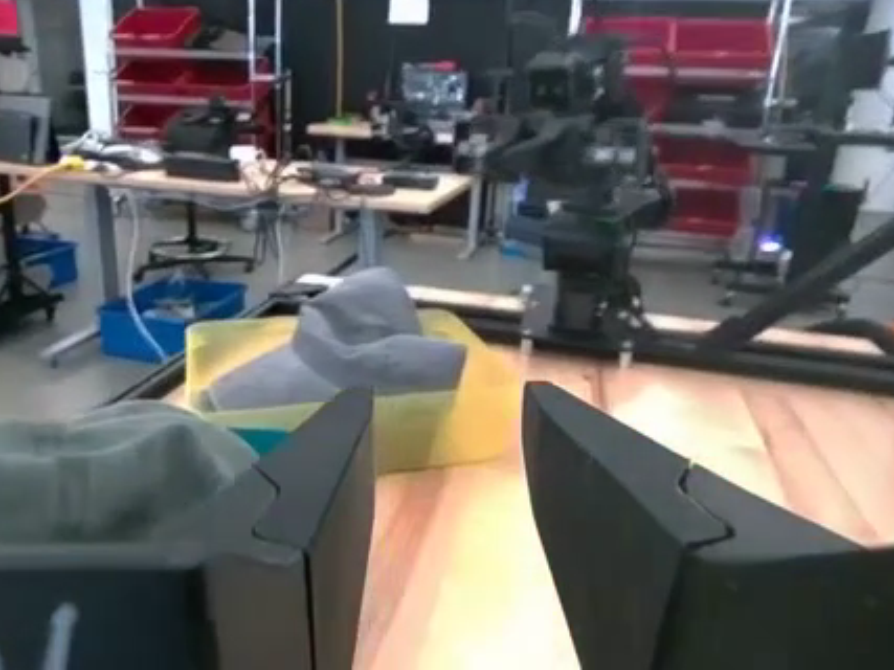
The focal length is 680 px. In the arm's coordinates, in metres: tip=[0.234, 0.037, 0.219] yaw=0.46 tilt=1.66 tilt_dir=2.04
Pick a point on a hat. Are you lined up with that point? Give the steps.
Hat: pixel (359, 346)
Going straight down, the gripper lands: below the image
Offset right in the image ≈ -0.029 m
Offset up in the image ≈ 0.403 m
Image right, in the arm's axes = (cos(yaw), sin(yaw)) = (cos(0.46), sin(0.46)) = (0.896, 0.444)
Image up, in the arm's axes = (-sin(yaw), cos(yaw)) = (-0.444, 0.896)
Move = offset right × image right + offset up × image up = -0.029 × (0.896, 0.444) + 0.403 × (-0.444, 0.896) = (-0.205, 0.348) m
Target = tip + move = (0.234, 0.037) + (-0.205, 0.348) = (0.029, 0.385) m
Length of the move = √((-0.205)² + 0.348²) = 0.404 m
Lined up (within 0.02 m)? 0.404 ≥ 0.02, so no
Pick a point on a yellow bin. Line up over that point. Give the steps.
Yellow bin: pixel (449, 428)
Going straight down, the gripper lands: below the image
Offset right in the image ≈ 0.043 m
Offset up in the image ≈ 0.377 m
Image right, in the arm's axes = (cos(yaw), sin(yaw)) = (cos(0.46), sin(0.46)) = (0.896, 0.444)
Image up, in the arm's axes = (-sin(yaw), cos(yaw)) = (-0.444, 0.896)
Move = offset right × image right + offset up × image up = 0.043 × (0.896, 0.444) + 0.377 × (-0.444, 0.896) = (-0.129, 0.357) m
Target = tip + move = (0.234, 0.037) + (-0.129, 0.357) = (0.105, 0.394) m
Length of the move = √((-0.129)² + 0.357²) = 0.380 m
Already lined up (within 0.02 m)? 0.380 ≥ 0.02, so no
